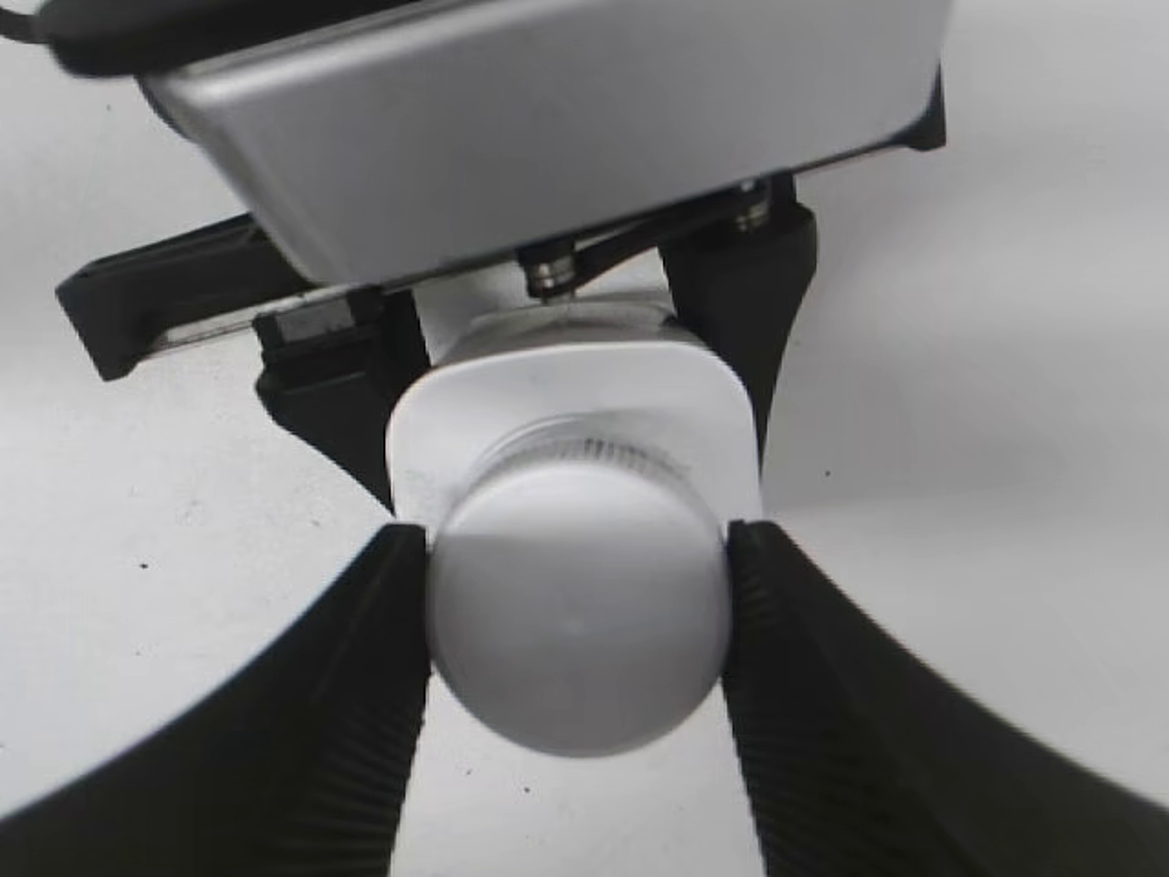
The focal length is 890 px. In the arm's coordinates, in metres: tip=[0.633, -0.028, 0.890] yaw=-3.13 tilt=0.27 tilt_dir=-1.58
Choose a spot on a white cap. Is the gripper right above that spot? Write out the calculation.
White cap: pixel (576, 607)
Spot straight below the gripper: (579, 592)
Offset right in the picture ≈ -0.001 m
Offset up in the picture ≈ 0.003 m
Picture right, in the arm's axes = (cos(yaw), sin(yaw)) = (cos(-3.13), sin(-3.13)) = (-1.000, -0.012)
Picture up, in the arm's axes = (-sin(yaw), cos(yaw)) = (0.012, -1.000)
Move = offset right × picture right + offset up × picture up = -0.001 × (-1.000, -0.012) + 0.003 × (0.012, -1.000) = (0.001, -0.003) m
New position = tip + move = (0.633, -0.028) + (0.001, -0.003) = (0.634, -0.031) m
Distance to move = √(0.001² + (-0.003)²) = 0.003 m
Lined up (within 0.02 m)? 0.003 < 0.02, so yes
